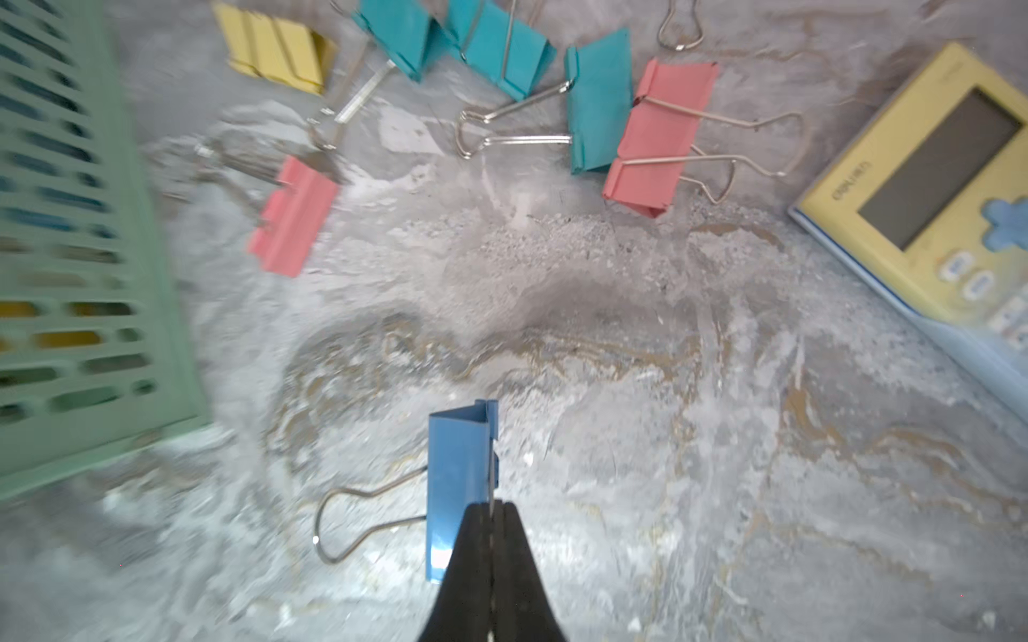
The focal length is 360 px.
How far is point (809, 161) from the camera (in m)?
0.158
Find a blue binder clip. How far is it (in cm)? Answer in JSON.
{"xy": [597, 65], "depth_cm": 15.4}
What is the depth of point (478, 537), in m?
0.079
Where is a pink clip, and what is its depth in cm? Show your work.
Pixel: (662, 130)
Endpoints: (628, 120), (691, 143)
Span in the image = √((691 - 628)² + (143 - 120)²) = 67 px
Real span ≈ 2.5 cm
Depth = focal length · real span / span in the image = 360 · 2.5 / 67 = 13.4 cm
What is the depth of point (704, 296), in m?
0.163
